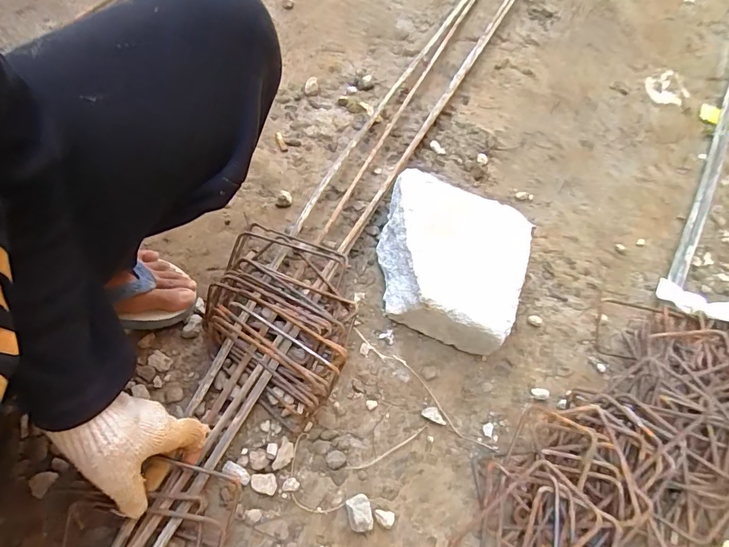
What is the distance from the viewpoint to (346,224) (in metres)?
0.67

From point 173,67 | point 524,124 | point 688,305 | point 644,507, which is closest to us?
point 173,67

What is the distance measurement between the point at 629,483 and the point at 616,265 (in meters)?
0.38

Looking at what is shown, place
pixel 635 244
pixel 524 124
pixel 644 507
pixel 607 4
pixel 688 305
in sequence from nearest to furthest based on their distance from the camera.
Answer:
pixel 644 507 < pixel 688 305 < pixel 635 244 < pixel 524 124 < pixel 607 4

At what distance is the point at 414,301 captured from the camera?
550 millimetres

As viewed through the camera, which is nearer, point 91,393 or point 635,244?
point 91,393

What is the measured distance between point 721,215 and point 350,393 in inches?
28.45

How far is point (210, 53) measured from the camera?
1.096ft

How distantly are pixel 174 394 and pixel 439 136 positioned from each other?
60.0 cm

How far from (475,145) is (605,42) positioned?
0.49 metres

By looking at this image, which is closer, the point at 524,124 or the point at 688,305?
the point at 688,305

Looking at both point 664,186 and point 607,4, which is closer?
point 664,186

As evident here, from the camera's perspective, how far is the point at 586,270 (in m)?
0.72

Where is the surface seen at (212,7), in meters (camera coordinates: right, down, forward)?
(-0.117, -0.203, 0.335)

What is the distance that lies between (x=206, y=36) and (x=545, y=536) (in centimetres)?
56.7

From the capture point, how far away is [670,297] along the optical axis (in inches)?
26.78

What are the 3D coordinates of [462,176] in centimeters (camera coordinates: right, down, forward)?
(15.9, -16.1, 77.1)

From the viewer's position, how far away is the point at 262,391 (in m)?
0.51

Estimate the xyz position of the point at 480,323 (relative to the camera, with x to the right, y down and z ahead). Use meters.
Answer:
(0.130, 0.057, 0.531)

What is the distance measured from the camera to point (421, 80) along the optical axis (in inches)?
34.35

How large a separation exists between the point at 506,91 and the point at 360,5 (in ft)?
1.24

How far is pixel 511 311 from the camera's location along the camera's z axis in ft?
1.79

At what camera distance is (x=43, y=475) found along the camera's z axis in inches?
16.61
